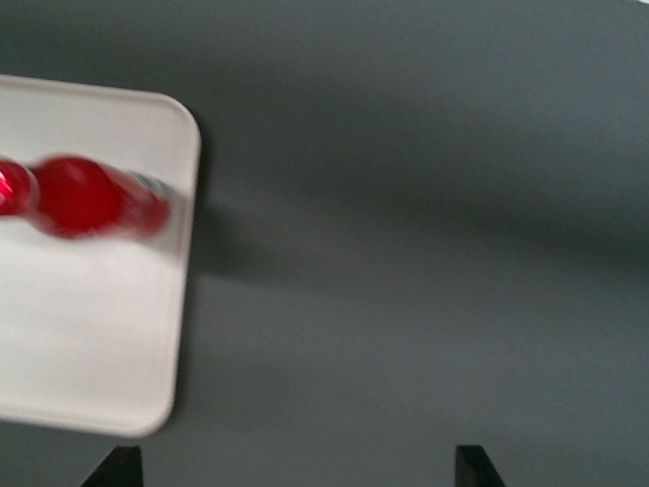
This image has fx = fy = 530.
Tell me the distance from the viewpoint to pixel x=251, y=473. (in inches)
Pixel x=251, y=473 sits about 16.6 inches away.
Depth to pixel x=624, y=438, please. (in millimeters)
Roughly 416 millimeters.
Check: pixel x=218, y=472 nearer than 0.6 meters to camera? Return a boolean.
True
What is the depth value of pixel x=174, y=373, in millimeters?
Pixel x=174, y=373 sits about 419 millimeters away.
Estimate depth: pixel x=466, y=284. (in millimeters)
418 millimeters.
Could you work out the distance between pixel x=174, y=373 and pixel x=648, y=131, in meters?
That's roughly 0.419 meters.
